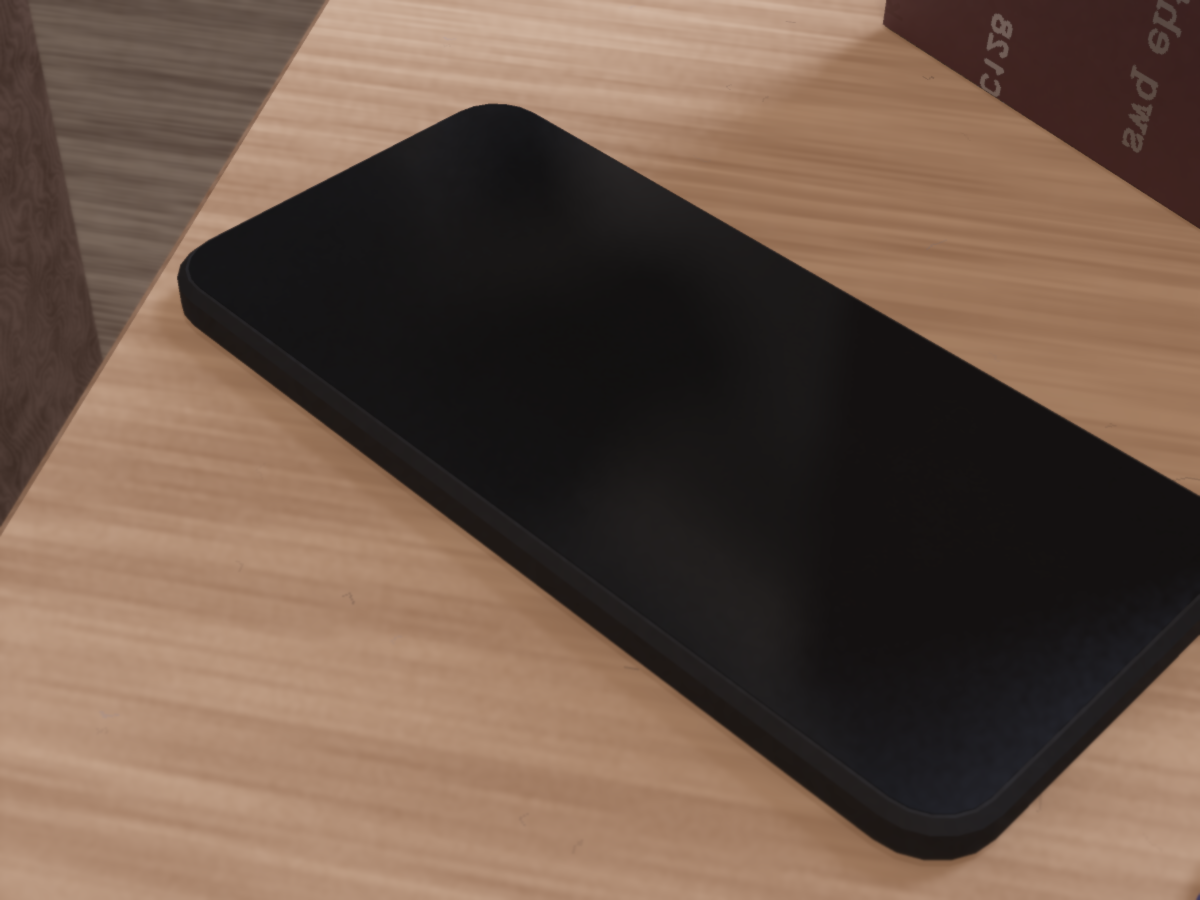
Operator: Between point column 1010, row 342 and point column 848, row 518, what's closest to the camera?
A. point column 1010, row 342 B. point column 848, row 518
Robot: B
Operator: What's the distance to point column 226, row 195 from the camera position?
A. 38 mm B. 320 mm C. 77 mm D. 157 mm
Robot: B
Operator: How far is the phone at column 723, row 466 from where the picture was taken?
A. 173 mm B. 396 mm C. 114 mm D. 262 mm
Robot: D
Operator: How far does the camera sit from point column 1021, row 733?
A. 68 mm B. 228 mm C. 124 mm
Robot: B
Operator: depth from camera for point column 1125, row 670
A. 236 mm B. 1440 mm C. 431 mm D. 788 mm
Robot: A
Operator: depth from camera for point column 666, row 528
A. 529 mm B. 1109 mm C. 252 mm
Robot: C
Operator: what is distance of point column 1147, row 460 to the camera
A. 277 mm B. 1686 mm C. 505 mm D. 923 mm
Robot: A
